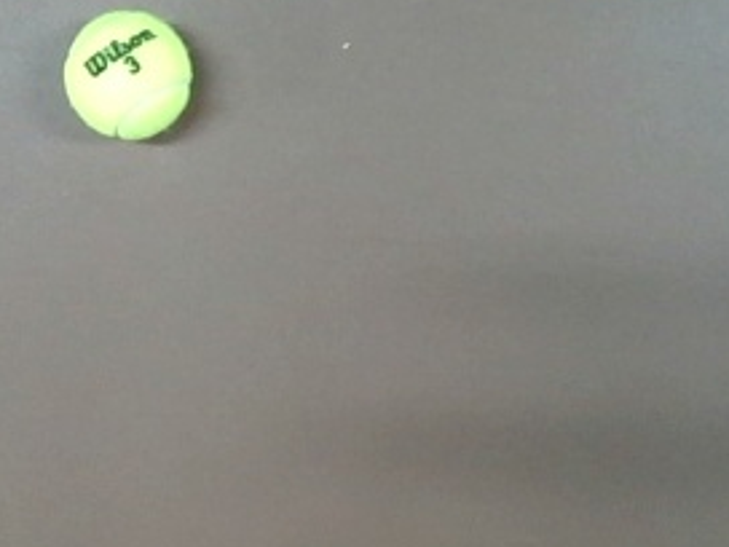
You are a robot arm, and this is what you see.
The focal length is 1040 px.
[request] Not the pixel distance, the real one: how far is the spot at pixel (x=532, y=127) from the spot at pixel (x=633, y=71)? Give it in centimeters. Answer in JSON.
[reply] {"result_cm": 6.4}
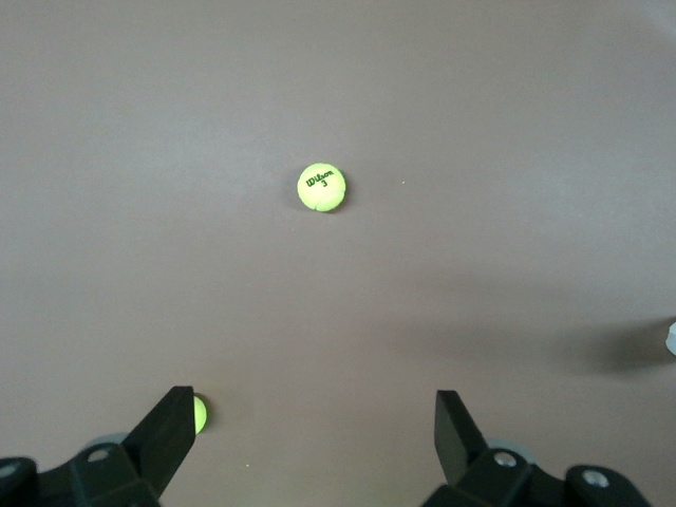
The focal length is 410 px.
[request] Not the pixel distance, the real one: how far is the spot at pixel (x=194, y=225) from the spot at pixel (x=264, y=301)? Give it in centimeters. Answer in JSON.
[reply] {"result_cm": 16.3}
